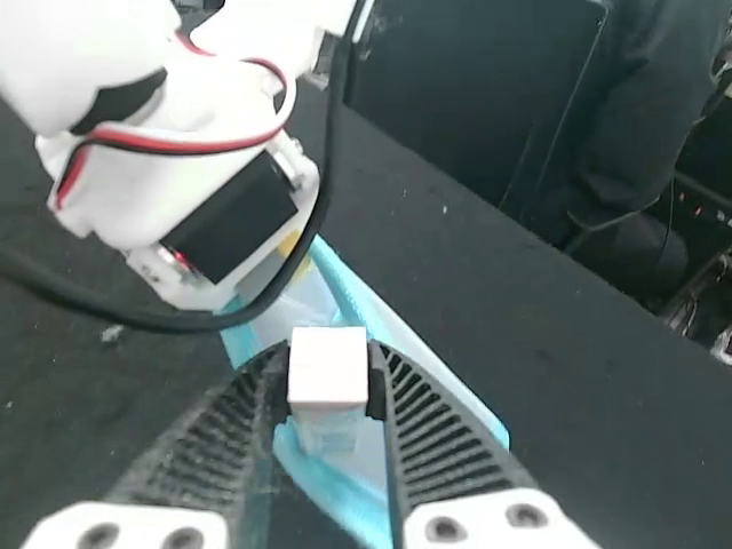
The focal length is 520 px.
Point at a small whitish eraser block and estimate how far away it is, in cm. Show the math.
Location: (328, 357)
Endpoints: (288, 391), (367, 391)
Size in the image = 367 − 288 = 79 px
Real size ≈ 1.8 cm
Distance = focal length × real size ÷ size in the image = 520 × 1.8 ÷ 79 = 11.8 cm
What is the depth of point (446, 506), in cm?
7.8
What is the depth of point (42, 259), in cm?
31.4
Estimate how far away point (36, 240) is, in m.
0.321
